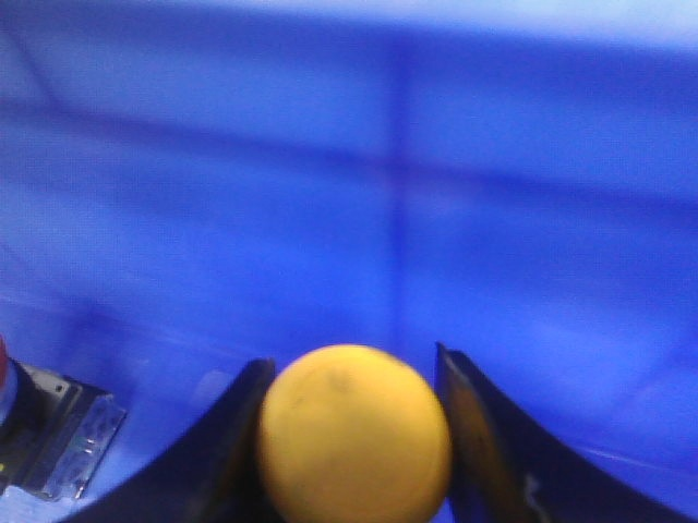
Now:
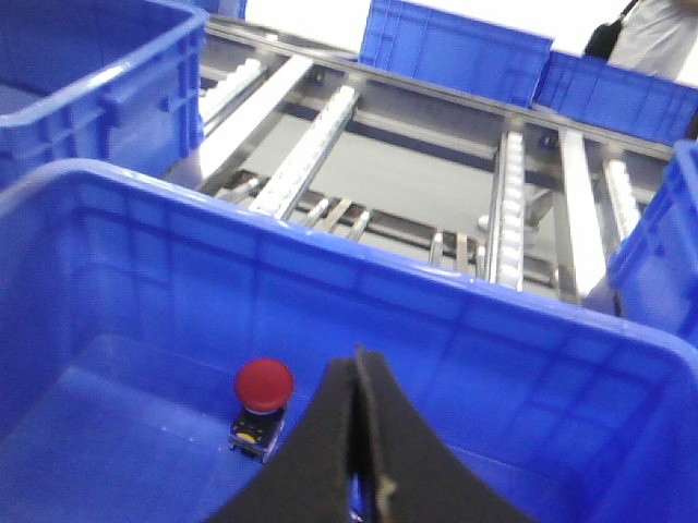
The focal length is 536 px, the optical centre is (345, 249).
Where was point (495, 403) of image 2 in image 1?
[577, 352]
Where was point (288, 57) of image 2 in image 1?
out of view
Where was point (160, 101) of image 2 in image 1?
out of view
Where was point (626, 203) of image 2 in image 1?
out of view
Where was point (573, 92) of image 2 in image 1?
out of view
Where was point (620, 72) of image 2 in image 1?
out of view
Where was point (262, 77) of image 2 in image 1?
out of view
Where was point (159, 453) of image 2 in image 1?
out of view
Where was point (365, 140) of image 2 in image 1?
out of view
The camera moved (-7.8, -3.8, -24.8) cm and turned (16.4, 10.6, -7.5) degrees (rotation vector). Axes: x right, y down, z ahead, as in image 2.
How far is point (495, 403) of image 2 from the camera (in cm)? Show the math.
In image 1: (577, 352)
Lens distortion: small
Corrected for the turn = (577, 352) rotated by (-16.4, -10.6, 7.5) degrees = (459, 539)
Disparity in y = 539 - 403 = 136 px
Pixels from centre = 539 - 249 = 290 px
Depth = (focal length * move down - pixels from centre * move ahead) / disparity = (536 * (-3.8) - 290 * (-24.8)) / 136 = (-2036.8 - (-7192)) / 136 = 5155.2 / 136 = 37.9 cm
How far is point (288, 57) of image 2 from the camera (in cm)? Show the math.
In image 1: out of view, so can't triangulate
Estimated depth: about 97.4 cm
